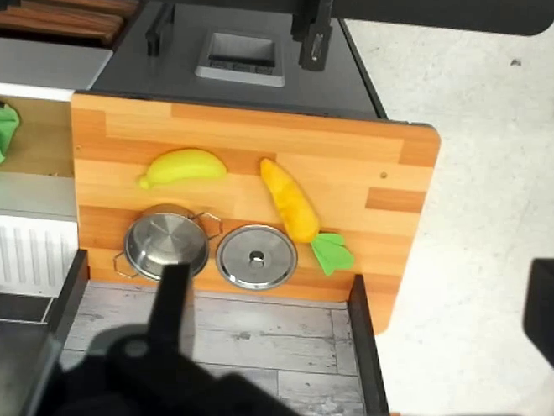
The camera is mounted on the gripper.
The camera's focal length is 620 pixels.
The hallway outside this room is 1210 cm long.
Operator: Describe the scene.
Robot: A toy kitchen is seen from above, with a wooden counter holding a yellow toy banana, an orange-yellow toy carrot with a green top, a small metal pot and a metal lid. Dark gripper parts show in the foreground, and a pale floor is visible on the right.
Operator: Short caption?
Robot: Toy kitchen counter with play food and cookware
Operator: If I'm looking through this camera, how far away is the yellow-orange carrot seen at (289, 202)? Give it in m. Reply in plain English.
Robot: From the look of it, the yellow-orange carrot seen at (289, 202) is 0.687 meters from the camera.
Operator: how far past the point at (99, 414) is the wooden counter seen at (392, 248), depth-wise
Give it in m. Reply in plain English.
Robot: The depth offset of the wooden counter seen at (392, 248) relative to the point at (99, 414) is 0.627 meters.
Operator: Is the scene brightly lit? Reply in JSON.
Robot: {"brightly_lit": true}
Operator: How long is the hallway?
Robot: The hallway is 1210 cm long.
